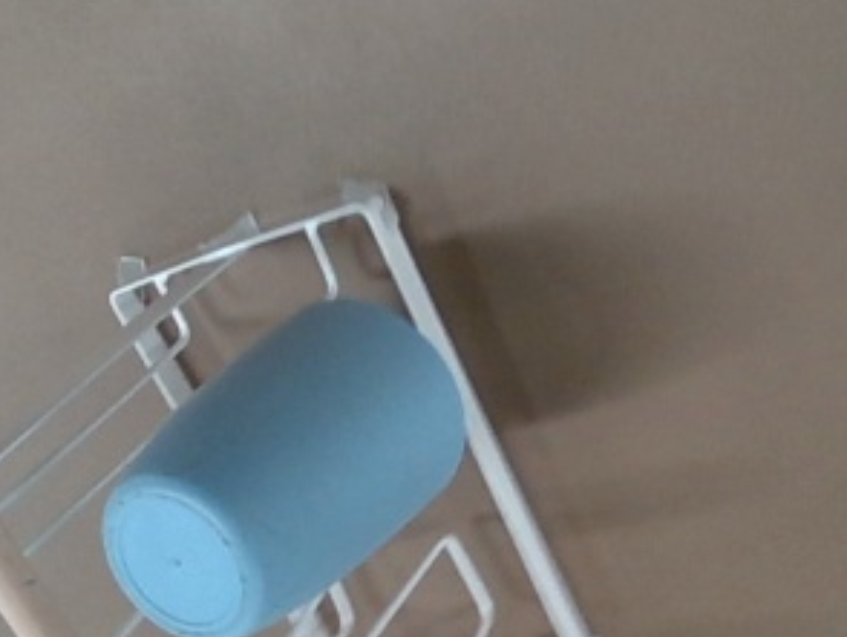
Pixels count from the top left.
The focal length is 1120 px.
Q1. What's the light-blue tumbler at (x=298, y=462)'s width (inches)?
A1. ~2.6 inches

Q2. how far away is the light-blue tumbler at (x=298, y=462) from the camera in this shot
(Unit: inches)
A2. ~11.8 inches

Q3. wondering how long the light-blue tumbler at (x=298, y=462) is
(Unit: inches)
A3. ~4.5 inches

